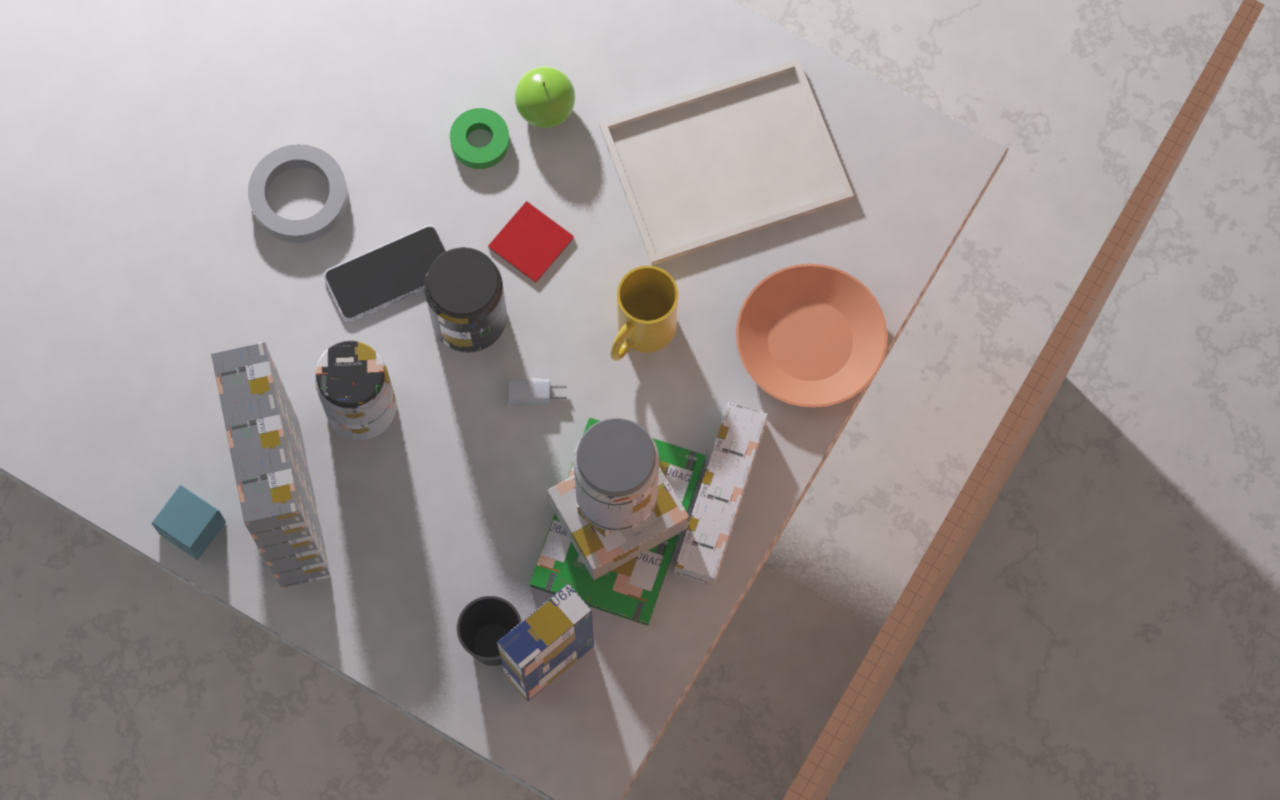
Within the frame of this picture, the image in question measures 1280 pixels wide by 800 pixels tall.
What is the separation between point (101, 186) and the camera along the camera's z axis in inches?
118.22

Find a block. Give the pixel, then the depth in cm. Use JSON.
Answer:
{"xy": [188, 522], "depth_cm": 282.8}

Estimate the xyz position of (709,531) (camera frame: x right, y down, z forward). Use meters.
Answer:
(0.077, 0.146, 2.845)

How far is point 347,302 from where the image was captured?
2.953 meters

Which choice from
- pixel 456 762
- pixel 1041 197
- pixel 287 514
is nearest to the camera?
pixel 287 514

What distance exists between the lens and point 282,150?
9.814ft

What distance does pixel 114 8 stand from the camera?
10.074 feet

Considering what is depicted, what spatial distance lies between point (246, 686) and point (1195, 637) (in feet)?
4.219

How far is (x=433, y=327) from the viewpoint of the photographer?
2930mm

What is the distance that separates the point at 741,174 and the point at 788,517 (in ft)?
1.368

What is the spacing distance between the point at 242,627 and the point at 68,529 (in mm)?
280

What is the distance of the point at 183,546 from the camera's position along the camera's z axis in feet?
9.292

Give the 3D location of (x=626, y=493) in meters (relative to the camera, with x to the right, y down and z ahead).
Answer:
(-0.014, 0.097, 2.650)

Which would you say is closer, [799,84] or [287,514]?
[287,514]

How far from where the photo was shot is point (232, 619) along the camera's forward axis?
137.06 inches

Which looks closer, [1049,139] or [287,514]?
[287,514]

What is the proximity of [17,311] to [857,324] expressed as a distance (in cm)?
96.8

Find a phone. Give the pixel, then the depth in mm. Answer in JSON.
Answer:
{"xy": [384, 273], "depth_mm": 2963}

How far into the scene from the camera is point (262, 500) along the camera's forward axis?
2.591 meters
